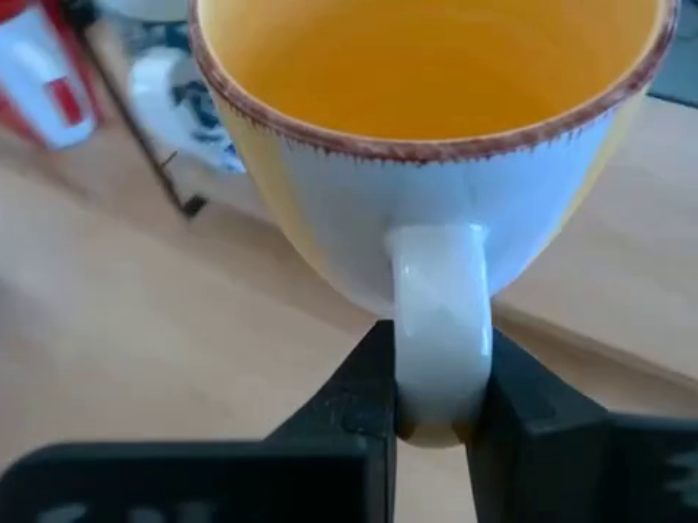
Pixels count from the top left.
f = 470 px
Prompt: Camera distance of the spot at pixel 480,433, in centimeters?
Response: I'd say 7.9 cm.

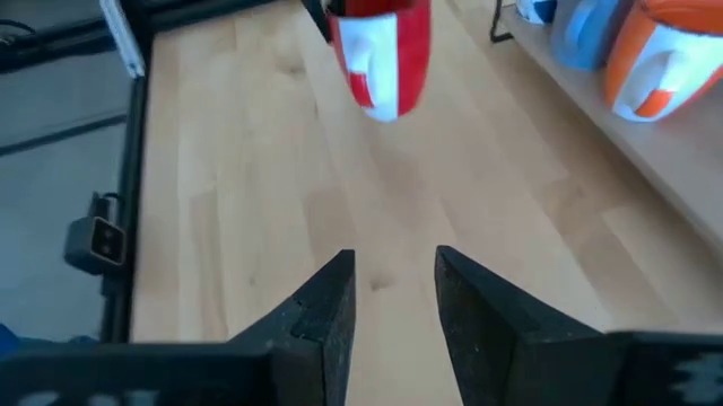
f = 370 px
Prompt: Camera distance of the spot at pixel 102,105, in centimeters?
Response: I'd say 53.5 cm.

